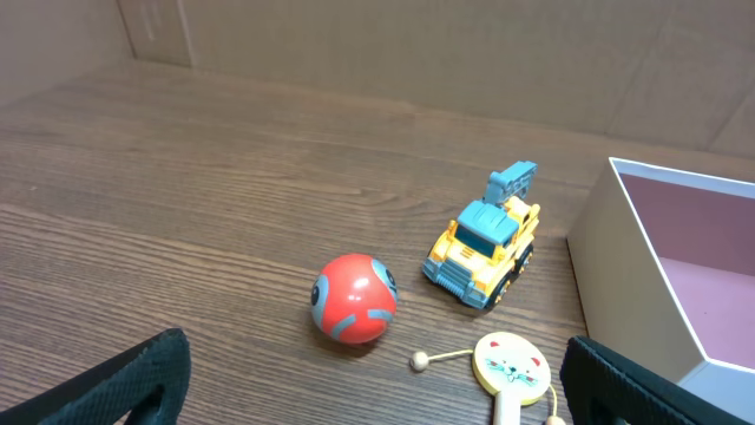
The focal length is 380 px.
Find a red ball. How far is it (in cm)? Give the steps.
Position in the image: (352, 299)
Opposite edges: (354, 253), (354, 345)
Span in the image = 345 - 253 = 92 px
Real span ~ 5.9 cm
Depth = focal length * real span / span in the image = 380 * 5.9 / 92 = 24.4 cm
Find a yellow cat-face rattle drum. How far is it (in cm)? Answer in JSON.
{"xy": [511, 366], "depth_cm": 25.5}
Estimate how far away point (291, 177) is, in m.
0.42
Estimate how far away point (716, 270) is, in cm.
35.9
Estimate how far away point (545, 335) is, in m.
0.29
